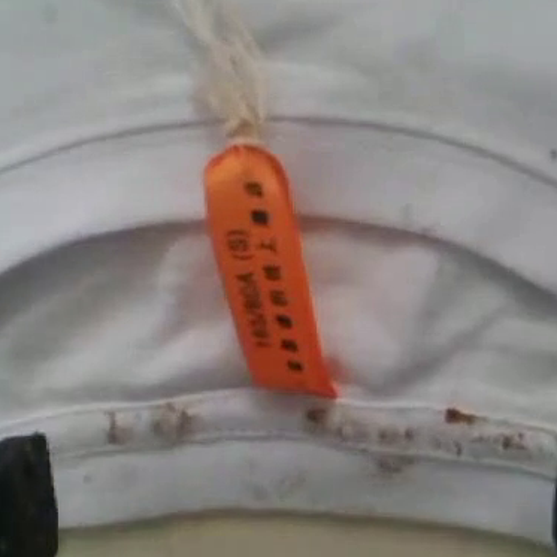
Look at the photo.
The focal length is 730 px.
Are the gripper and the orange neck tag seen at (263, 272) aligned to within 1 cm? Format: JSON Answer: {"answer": false}
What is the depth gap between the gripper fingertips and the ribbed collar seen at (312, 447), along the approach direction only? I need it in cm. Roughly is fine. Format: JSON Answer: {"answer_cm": 2}
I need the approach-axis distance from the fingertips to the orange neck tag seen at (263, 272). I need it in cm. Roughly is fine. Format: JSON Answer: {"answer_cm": 1}
